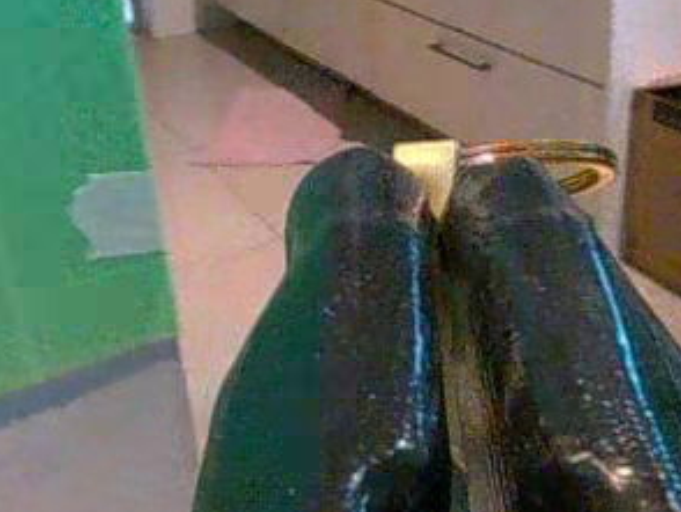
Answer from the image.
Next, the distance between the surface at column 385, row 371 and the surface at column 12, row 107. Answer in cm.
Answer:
Approximately 37.3 cm.
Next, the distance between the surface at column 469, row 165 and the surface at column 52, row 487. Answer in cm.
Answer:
Approximately 45.5 cm.
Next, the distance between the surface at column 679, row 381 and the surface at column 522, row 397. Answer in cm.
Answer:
Approximately 1.1 cm.
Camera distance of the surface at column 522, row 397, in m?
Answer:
Approximately 0.064 m.
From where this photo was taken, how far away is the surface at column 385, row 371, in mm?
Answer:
Approximately 64 mm.
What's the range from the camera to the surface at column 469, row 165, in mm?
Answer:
Approximately 94 mm.
